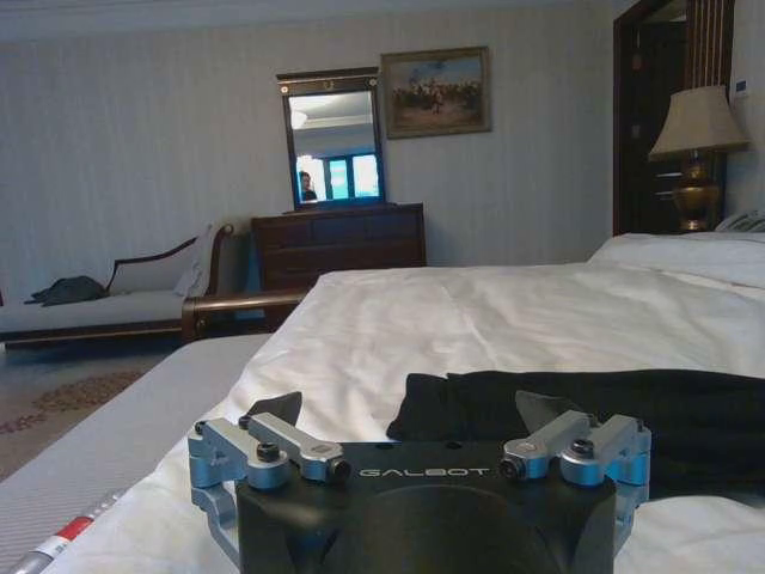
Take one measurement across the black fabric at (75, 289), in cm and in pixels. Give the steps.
True span ≈ 49.2 cm
Edges: (31, 295), (101, 286)
Apparent span = √((101 - 31)² + (295 - 286)²) = 71 px
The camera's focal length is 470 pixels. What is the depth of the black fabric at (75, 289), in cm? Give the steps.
Distance from the camera = focal length · true span / apparent span = 470 · 49.2 / 71 = 325.7 cm
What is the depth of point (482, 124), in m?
3.597
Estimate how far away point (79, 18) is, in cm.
336.2
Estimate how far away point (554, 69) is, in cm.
356.5
